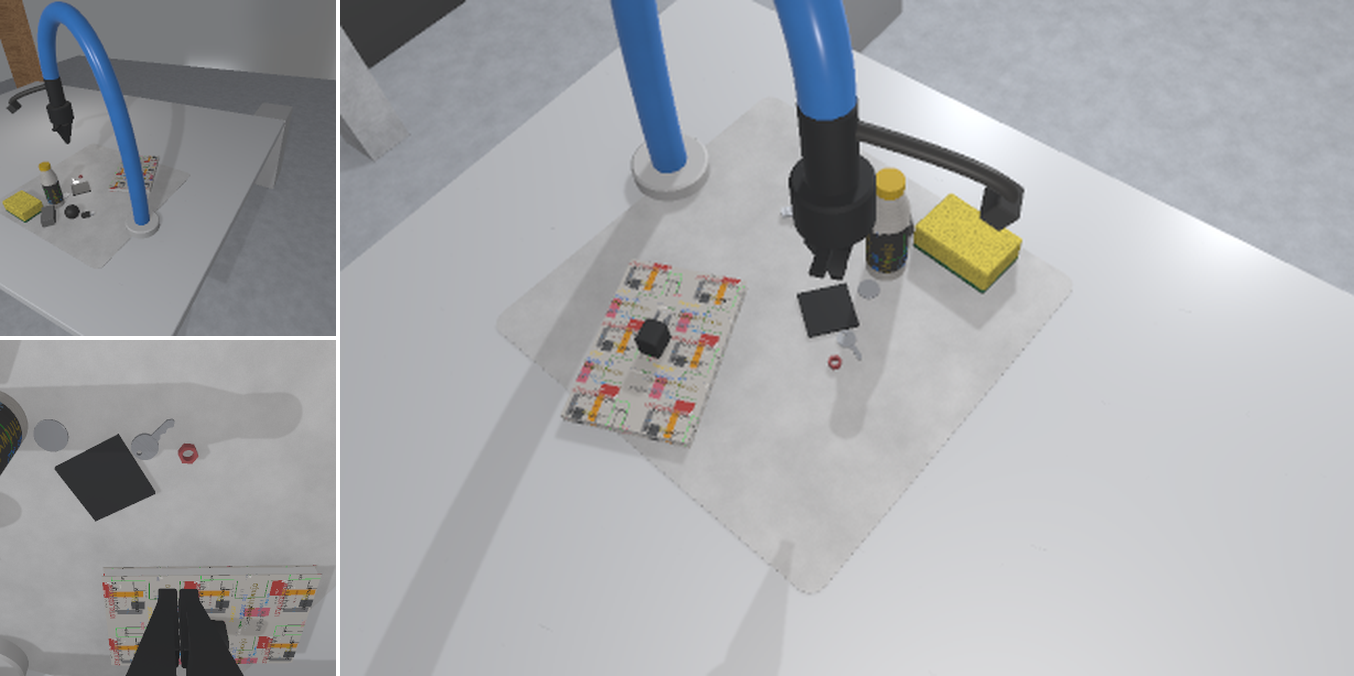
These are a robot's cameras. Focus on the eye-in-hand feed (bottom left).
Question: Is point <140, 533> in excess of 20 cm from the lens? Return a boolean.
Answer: True

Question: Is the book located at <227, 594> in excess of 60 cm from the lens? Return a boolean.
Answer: False

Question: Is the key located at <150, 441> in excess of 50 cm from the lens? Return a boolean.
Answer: False

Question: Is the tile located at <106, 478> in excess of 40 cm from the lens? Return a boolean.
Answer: False

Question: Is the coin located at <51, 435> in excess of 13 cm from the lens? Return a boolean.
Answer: True

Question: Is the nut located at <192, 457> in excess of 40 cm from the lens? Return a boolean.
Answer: False

